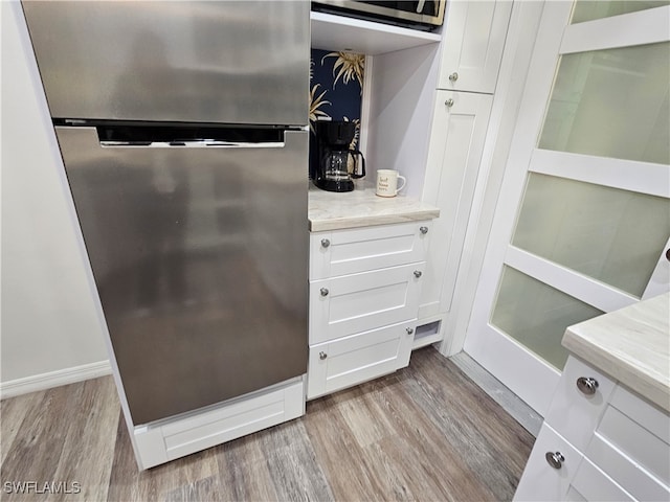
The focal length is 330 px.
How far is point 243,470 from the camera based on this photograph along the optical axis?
125 cm

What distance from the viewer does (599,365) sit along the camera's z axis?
25.5 inches

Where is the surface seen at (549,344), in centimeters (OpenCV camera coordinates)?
(95, 42, 148)

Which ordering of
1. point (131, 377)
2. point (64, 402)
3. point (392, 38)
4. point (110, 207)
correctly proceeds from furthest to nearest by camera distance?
point (64, 402) > point (392, 38) > point (131, 377) > point (110, 207)

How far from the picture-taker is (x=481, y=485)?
1.24 m

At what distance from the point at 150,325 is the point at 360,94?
1.42 meters

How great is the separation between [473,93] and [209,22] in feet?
3.43

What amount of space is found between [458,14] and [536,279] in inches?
44.4

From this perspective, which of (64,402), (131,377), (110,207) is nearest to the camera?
(110,207)

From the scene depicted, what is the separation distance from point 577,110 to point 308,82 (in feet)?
3.41

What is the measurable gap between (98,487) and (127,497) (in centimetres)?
12

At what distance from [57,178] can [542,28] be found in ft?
6.57

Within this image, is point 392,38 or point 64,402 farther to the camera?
point 64,402

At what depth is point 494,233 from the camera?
5.37ft

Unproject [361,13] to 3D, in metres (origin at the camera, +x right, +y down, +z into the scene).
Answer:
(0.09, -0.82, 1.15)

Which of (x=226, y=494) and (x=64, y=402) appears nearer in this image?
(x=226, y=494)

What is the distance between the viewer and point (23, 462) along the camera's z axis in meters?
1.24

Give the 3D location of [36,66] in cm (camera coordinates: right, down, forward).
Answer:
(-63, -39, 70)

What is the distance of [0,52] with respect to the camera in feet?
3.69

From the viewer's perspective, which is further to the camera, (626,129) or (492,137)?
(492,137)

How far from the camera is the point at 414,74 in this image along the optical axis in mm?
1402

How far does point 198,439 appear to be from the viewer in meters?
1.25

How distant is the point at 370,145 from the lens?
1.77 meters
